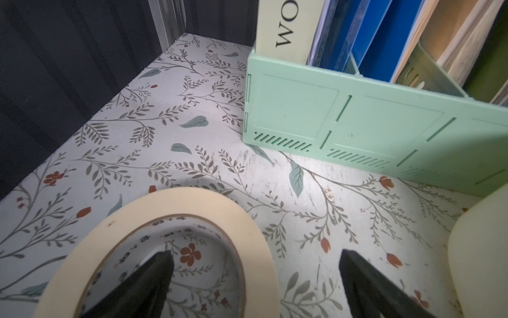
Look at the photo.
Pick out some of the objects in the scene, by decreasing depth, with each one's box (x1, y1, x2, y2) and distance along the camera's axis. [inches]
1. blue folder: [359, 0, 425, 82]; 6.2 in
2. light green plastic organizer: [243, 45, 508, 196]; 5.7 in
3. blue folder: [310, 0, 339, 67]; 5.4 in
4. blue folder: [320, 0, 370, 72]; 5.0 in
5. cream book: [255, 0, 324, 64]; 4.8 in
6. blue folder: [351, 0, 392, 66]; 4.7 in
7. beige masking tape roll: [34, 188, 279, 318]; 3.4 in

